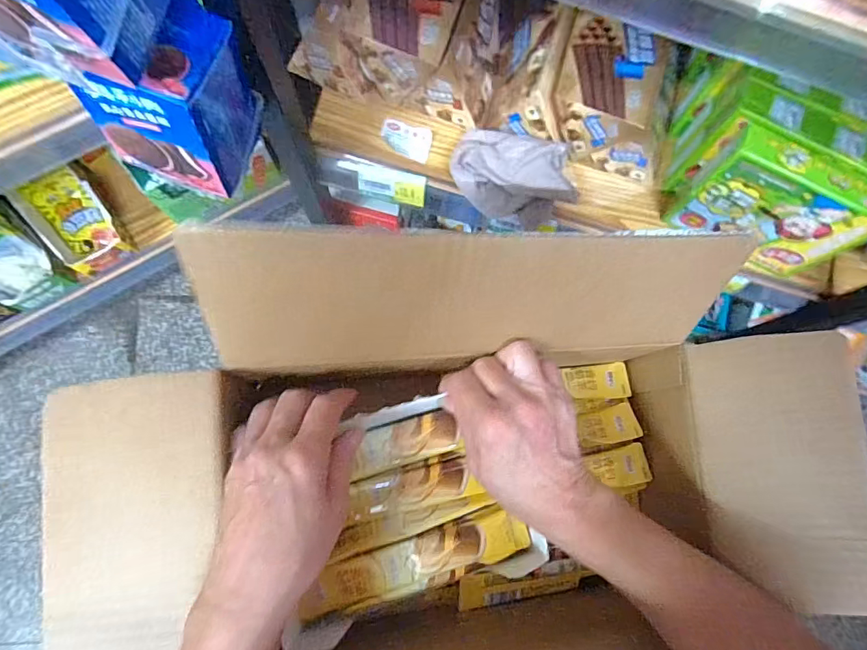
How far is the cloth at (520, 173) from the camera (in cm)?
51.9
